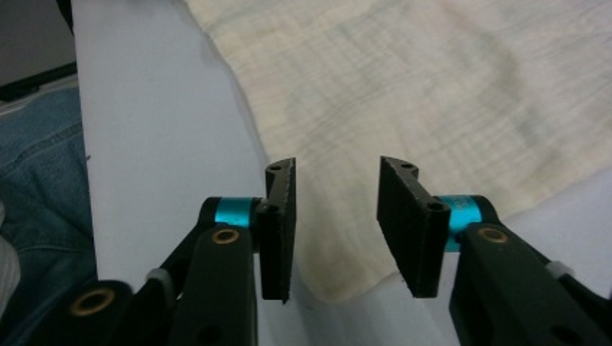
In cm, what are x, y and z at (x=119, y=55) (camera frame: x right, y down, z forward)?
(-12.9, -8.1, 21.5)

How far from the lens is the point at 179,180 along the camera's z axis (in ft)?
0.502

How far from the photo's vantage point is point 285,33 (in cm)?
20.0

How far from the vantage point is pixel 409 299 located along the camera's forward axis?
0.112m

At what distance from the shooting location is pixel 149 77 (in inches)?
7.78

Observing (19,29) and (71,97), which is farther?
(19,29)

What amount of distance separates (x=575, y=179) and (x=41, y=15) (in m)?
2.148

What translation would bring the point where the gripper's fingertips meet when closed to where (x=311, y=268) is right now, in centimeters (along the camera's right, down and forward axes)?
(-0.7, 3.1, 0.9)

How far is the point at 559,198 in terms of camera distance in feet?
0.403

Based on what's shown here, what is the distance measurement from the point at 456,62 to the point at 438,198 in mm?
118

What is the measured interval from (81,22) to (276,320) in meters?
0.274

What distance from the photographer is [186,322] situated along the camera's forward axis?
0.047 metres

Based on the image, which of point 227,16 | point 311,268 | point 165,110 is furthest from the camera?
point 227,16

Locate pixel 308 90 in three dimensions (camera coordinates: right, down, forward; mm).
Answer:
(1, -45, 172)

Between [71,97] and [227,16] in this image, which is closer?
[227,16]

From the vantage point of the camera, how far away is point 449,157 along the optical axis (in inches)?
5.45

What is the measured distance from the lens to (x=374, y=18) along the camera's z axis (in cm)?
19.6

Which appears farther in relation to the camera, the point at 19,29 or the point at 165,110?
the point at 19,29

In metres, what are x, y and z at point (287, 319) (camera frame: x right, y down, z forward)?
(-0.006, 0.053, 0.114)

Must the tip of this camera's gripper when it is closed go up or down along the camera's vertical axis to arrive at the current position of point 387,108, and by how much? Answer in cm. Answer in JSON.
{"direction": "up", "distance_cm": 3.9}

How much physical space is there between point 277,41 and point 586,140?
0.549 feet

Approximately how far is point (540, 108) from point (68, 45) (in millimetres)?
1762

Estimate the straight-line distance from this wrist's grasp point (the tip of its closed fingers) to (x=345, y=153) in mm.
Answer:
39

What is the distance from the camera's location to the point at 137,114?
182 millimetres

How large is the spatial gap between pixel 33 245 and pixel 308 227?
0.245 meters

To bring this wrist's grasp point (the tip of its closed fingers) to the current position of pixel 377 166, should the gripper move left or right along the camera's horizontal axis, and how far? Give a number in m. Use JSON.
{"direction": "right", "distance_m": 0.023}

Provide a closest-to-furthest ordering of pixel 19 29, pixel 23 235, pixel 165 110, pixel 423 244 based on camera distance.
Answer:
pixel 423 244 < pixel 165 110 < pixel 23 235 < pixel 19 29
